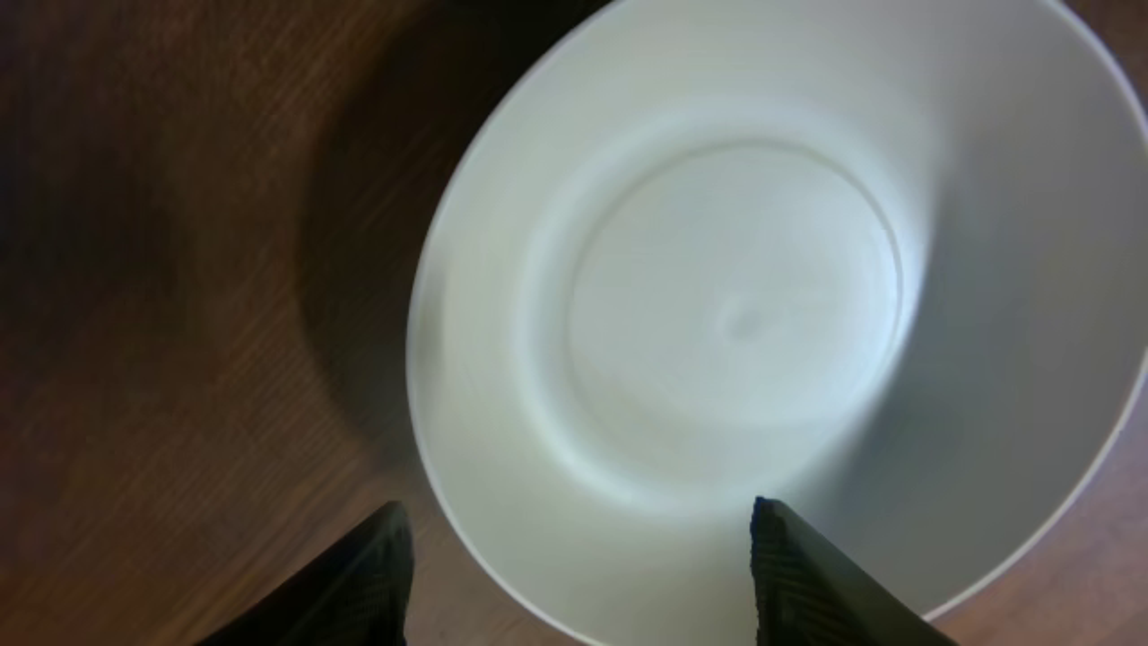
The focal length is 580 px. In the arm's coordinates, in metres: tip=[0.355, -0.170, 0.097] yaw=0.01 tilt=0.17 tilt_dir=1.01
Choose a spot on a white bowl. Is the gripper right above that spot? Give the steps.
White bowl: pixel (754, 307)
Where the gripper would land: (541, 345)
Offset right in the picture ≈ 0.073 m
Offset up in the picture ≈ 0.008 m
Picture right, in the arm's axes = (cos(yaw), sin(yaw)) = (cos(0.01), sin(0.01)) = (1.000, 0.010)
Picture up, in the arm's axes = (-sin(yaw), cos(yaw)) = (-0.010, 1.000)
Move = offset right × picture right + offset up × picture up = 0.073 × (1.000, 0.010) + 0.008 × (-0.010, 1.000) = (0.073, 0.009) m
Target = tip + move = (0.355, -0.170) + (0.073, 0.009) = (0.428, -0.161) m
Distance to move = √(0.073² + 0.009²) = 0.074 m
Lined up (within 0.02 m)? 0.074 ≥ 0.02, so no
